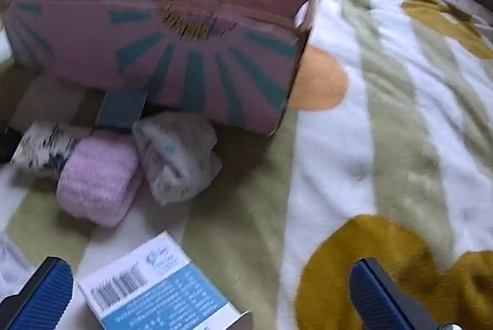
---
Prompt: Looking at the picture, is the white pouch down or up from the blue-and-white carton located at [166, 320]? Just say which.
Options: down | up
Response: up

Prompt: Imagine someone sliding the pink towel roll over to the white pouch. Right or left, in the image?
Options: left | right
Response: right

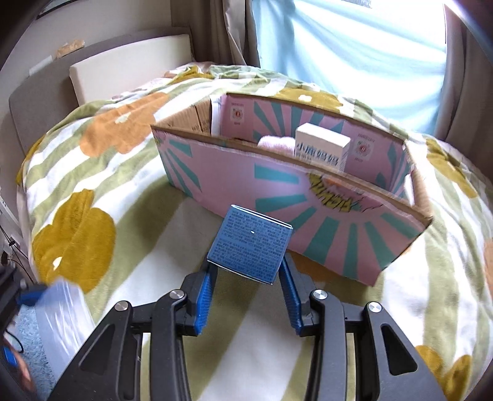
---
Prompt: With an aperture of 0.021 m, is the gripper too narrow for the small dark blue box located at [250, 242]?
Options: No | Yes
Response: Yes

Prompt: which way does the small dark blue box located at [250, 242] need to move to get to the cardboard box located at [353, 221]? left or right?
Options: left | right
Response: right

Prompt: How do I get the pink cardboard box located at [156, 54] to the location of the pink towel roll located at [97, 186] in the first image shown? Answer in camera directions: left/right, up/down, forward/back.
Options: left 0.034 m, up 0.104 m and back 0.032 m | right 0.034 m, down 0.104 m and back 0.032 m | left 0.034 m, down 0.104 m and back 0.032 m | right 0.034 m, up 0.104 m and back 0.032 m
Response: left 0.034 m, down 0.104 m and back 0.032 m

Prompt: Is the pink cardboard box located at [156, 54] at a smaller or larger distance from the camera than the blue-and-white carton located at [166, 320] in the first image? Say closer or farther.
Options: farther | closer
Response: farther

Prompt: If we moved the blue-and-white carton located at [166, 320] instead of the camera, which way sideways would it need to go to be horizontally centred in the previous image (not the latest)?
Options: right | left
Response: right

